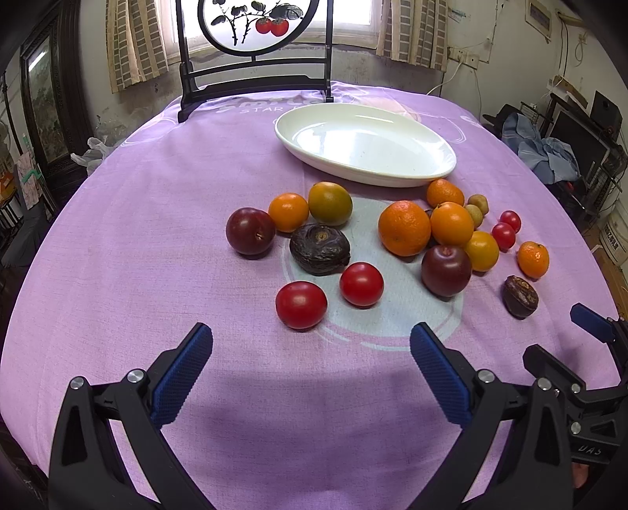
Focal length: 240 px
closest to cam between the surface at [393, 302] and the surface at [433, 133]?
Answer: The surface at [393, 302].
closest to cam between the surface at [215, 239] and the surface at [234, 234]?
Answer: The surface at [234, 234].
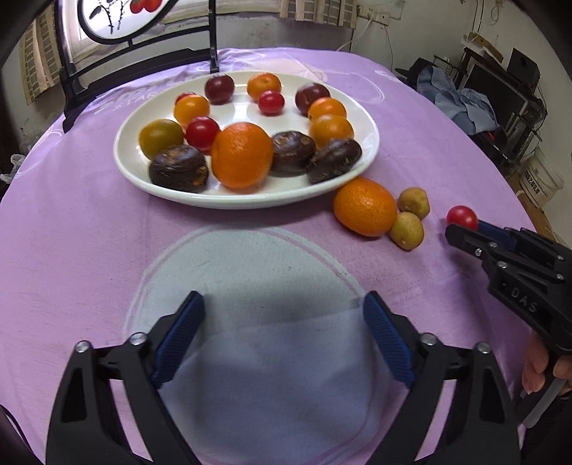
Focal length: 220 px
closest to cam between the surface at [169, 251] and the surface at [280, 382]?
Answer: The surface at [280, 382].
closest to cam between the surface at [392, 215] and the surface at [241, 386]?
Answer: The surface at [241, 386].
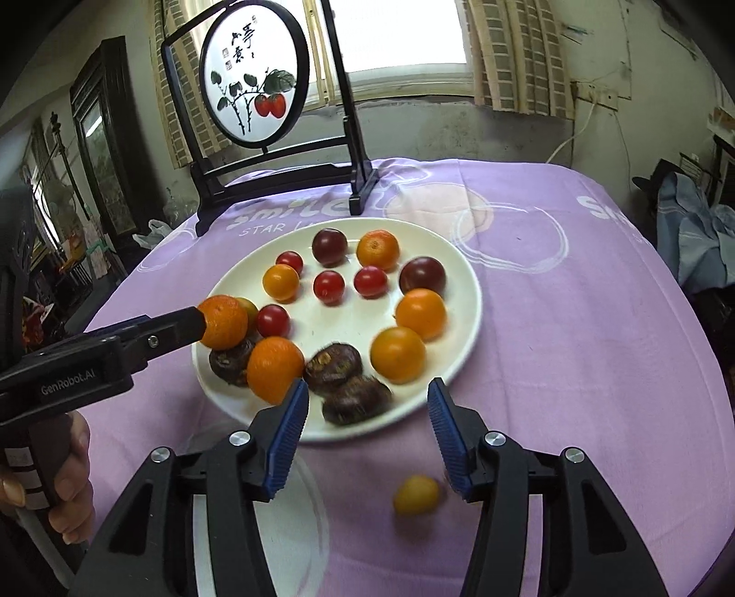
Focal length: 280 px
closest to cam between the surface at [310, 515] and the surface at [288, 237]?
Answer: The surface at [310, 515].
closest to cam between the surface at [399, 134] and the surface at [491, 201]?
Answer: The surface at [491, 201].
